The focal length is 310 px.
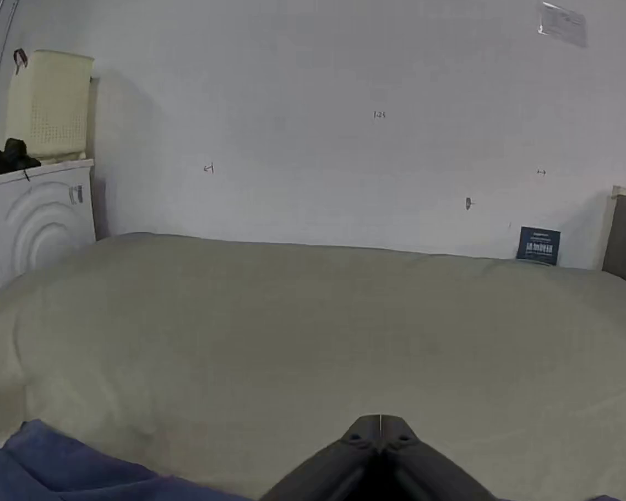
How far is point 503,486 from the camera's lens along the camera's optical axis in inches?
7.74

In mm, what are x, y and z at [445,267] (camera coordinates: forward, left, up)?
(847, -381, -45)

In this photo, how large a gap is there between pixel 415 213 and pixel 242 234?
65.4 cm

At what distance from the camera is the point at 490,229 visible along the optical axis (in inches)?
39.11

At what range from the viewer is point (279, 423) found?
12.34 inches

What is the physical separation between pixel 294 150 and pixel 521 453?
3.515 feet

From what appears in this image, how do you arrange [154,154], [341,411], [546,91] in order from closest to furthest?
[341,411] < [546,91] < [154,154]

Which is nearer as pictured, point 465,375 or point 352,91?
point 465,375

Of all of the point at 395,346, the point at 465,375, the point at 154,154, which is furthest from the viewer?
the point at 154,154

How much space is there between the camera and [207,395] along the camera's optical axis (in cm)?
35.5

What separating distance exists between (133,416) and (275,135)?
989mm

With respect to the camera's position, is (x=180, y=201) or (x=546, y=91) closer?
(x=546, y=91)

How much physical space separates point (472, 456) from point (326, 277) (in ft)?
1.809

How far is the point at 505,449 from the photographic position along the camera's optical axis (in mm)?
239

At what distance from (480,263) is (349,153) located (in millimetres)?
576

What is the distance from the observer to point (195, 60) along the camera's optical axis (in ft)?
3.570

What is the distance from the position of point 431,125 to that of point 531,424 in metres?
0.957

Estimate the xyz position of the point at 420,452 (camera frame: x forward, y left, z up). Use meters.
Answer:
(0.072, -0.028, -0.057)

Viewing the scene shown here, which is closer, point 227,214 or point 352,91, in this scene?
point 352,91

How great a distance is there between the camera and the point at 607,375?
11.83 inches

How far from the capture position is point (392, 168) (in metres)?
1.028

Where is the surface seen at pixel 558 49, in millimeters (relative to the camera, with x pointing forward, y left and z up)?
(759, -838, 795)

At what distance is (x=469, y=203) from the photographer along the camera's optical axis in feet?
3.257
